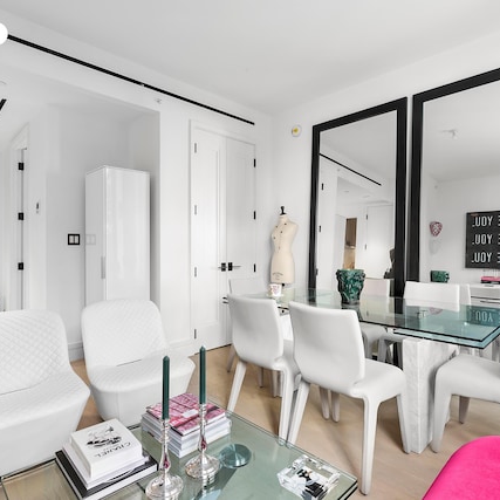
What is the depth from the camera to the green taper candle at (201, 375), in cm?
112.7
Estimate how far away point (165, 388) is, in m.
0.98
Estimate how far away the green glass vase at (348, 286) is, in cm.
269.3
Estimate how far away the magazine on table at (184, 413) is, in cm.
141.2
